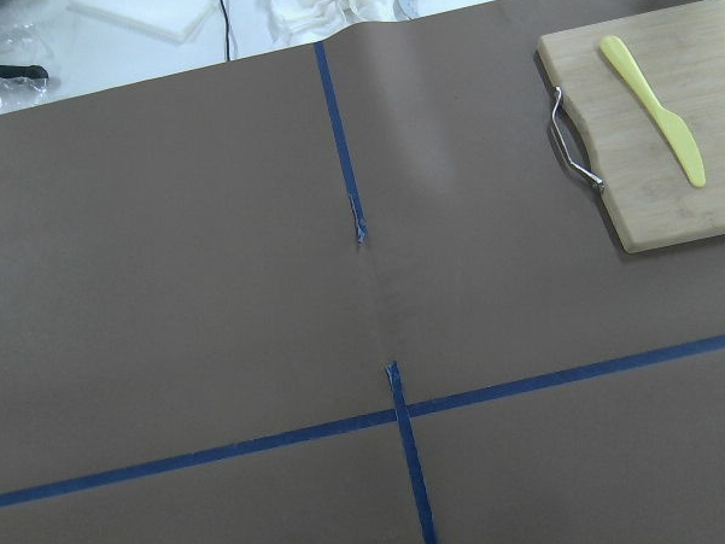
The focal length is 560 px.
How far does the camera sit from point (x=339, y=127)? approximately 55.2 centimeters
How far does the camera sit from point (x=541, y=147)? approximately 51.9 centimeters
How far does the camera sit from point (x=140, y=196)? approximately 54.3 centimeters
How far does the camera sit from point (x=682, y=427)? approximately 41.2 centimeters
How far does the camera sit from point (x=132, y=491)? approximately 43.3 centimeters
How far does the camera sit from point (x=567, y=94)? approximately 52.0 centimeters
